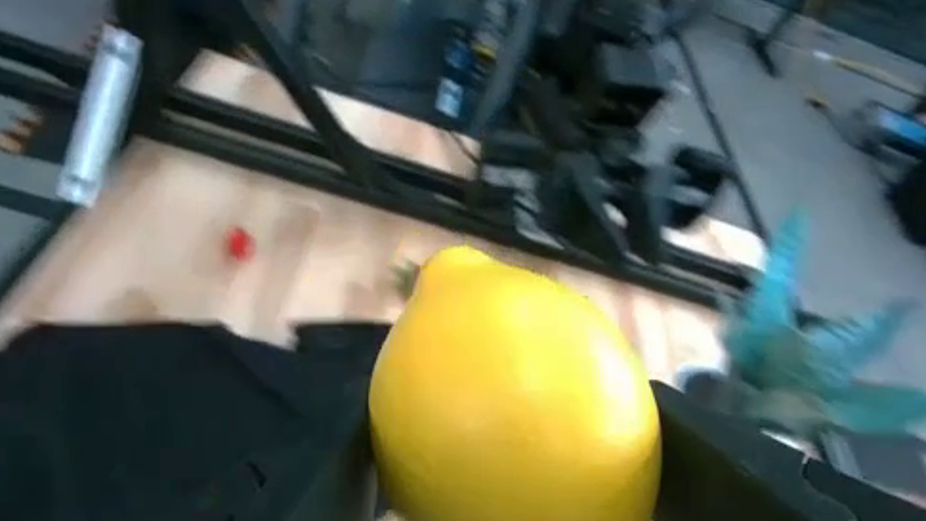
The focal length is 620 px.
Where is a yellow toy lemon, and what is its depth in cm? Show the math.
Location: (510, 395)
Opposite edges: (372, 416), (657, 478)
Apparent size = √((657 - 372)² + (478 - 416)²) = 292 px
True size ≈ 4.2 cm
Distance from the camera = focal length · true size / apparent size = 620 · 4.2 / 292 = 8.9 cm
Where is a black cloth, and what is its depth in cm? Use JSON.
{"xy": [125, 428], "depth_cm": 39.2}
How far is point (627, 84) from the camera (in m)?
0.399
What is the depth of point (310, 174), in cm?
63.0
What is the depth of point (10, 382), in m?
0.386
